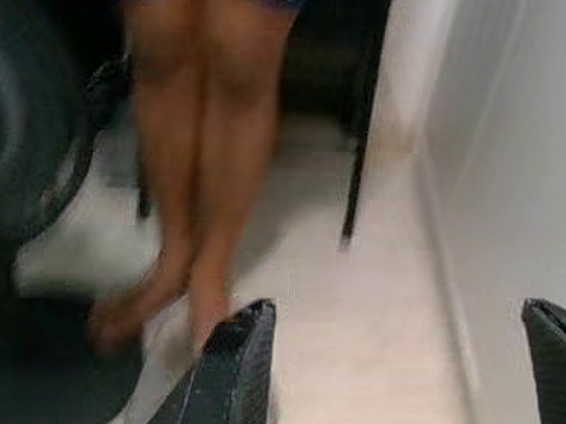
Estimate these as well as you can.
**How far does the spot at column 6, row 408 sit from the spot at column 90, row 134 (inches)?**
18.1in

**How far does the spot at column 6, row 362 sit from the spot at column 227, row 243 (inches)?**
14.3in

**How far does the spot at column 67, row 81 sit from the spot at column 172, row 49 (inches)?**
9.4in

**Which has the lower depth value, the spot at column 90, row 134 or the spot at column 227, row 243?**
the spot at column 90, row 134

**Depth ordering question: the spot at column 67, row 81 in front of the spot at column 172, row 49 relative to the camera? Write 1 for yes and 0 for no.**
1

